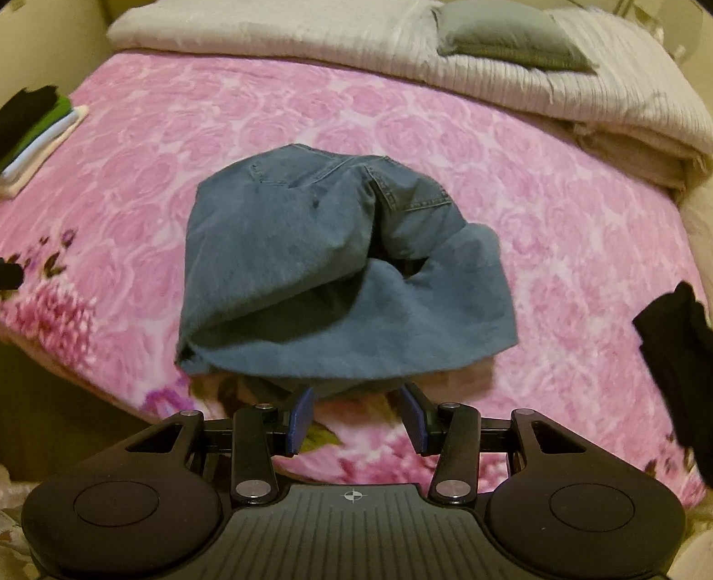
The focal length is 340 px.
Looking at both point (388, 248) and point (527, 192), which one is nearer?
point (388, 248)

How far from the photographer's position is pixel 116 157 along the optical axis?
565 millimetres

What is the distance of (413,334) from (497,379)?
0.169 meters

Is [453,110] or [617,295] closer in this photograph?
[617,295]

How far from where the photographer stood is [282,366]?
318mm

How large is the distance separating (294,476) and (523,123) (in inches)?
34.90

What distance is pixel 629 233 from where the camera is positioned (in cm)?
59.6

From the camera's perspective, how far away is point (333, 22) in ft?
2.277

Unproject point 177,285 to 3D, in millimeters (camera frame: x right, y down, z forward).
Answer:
(-257, -9, 443)

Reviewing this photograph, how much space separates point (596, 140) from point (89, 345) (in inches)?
47.02

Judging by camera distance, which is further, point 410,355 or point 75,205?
point 75,205

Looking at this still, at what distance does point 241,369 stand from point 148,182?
0.459 metres

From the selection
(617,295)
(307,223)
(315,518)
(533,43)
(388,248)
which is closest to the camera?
(315,518)

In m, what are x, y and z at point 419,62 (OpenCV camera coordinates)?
(0.149, -0.548, 0.676)

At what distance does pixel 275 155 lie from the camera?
1.695 feet

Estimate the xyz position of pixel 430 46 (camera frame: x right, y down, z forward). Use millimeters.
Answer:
(182, -605, 673)

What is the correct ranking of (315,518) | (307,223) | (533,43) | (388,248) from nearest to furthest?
1. (315,518)
2. (307,223)
3. (388,248)
4. (533,43)

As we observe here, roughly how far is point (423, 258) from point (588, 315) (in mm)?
319

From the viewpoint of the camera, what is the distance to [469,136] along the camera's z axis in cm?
65.7

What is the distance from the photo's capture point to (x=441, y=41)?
665 millimetres

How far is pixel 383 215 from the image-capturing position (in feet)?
1.318

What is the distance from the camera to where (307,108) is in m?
0.652

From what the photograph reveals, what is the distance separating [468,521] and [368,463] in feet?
1.165
